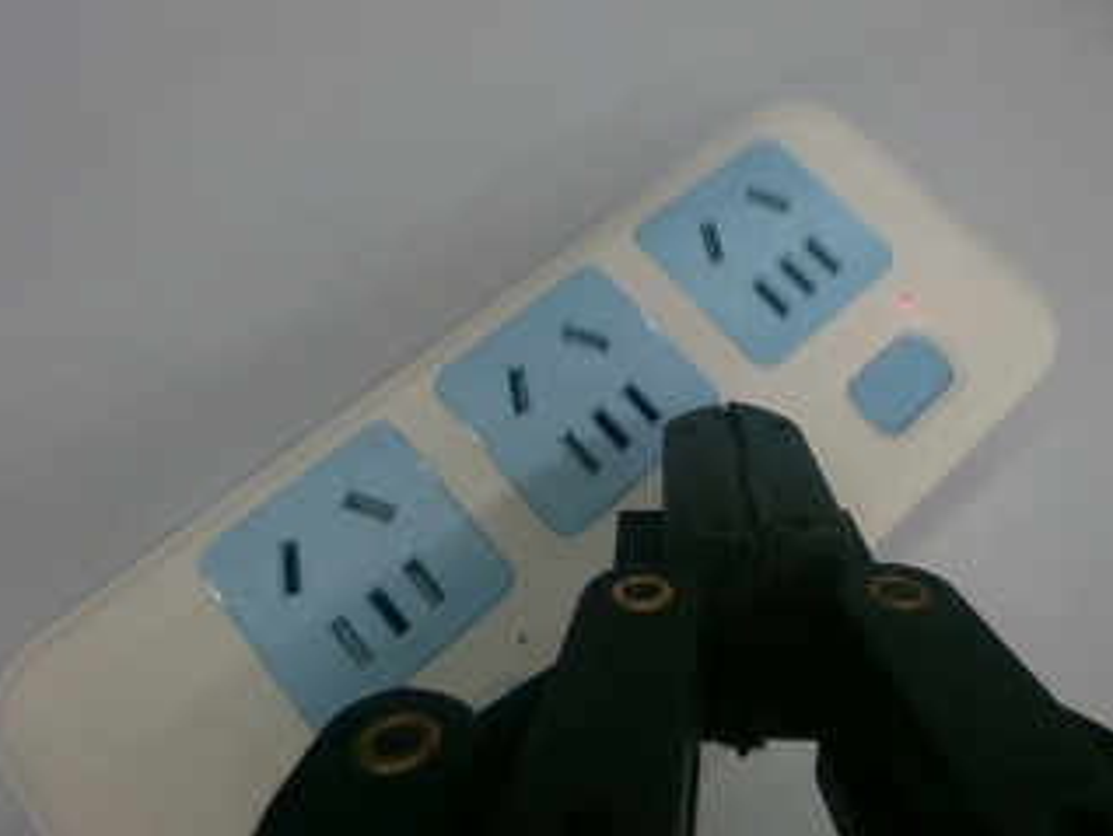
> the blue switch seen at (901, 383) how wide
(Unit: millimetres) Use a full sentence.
A grasp on the blue switch seen at (901, 383) requires a jaw opening of about 12 mm.
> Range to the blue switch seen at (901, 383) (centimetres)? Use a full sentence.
Relative to the camera, the blue switch seen at (901, 383) sits at a depth of 12.5 cm.
